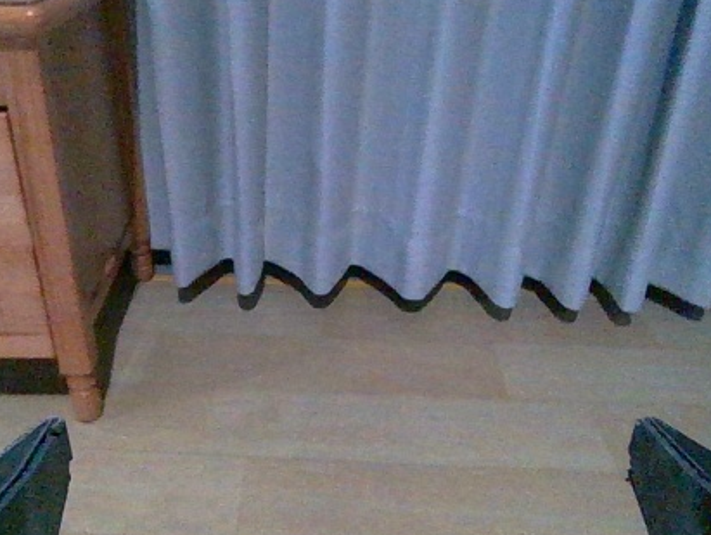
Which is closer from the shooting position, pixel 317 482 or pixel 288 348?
pixel 317 482

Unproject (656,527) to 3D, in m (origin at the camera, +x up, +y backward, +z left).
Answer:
(-0.036, -0.097, -0.041)

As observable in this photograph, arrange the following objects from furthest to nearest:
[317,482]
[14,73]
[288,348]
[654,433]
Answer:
[288,348] → [317,482] → [14,73] → [654,433]

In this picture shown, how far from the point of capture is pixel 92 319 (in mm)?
760

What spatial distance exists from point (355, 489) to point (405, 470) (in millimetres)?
69

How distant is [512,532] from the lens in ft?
2.468

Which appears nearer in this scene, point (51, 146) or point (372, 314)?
point (51, 146)

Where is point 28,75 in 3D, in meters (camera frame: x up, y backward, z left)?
(0.179, -0.616, 0.303)

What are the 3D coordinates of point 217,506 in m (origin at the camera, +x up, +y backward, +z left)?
(-0.267, -0.749, 0.155)

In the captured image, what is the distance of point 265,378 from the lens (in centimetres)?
94.7

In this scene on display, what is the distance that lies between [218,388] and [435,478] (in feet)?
1.017

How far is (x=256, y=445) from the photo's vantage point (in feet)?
2.737

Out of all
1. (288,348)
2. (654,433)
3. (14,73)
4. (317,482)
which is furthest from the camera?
(288,348)

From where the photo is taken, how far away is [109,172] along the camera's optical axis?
84.1 centimetres

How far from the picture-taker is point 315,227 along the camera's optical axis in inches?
39.98

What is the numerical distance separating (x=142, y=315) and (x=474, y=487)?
0.562 meters

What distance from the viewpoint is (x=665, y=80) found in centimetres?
92.1

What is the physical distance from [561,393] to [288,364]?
37.8 cm

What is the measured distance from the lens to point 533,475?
32.56 inches

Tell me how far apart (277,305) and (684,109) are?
0.631m

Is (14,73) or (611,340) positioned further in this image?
(611,340)

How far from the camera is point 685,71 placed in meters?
0.901

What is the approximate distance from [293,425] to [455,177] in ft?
1.367
